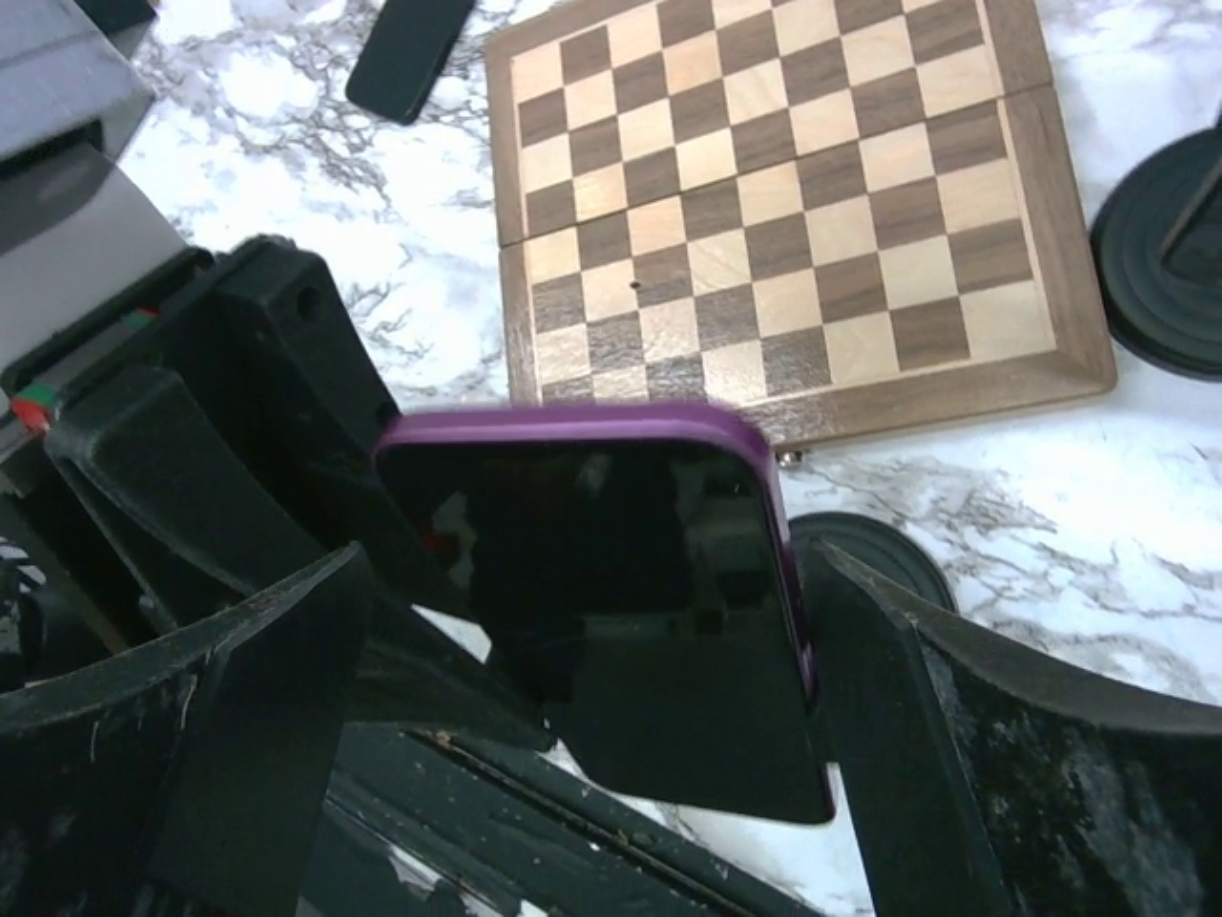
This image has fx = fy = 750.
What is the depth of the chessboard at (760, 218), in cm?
38.0
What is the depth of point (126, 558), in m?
0.141
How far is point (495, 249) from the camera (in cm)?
47.1
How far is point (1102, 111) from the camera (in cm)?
34.8
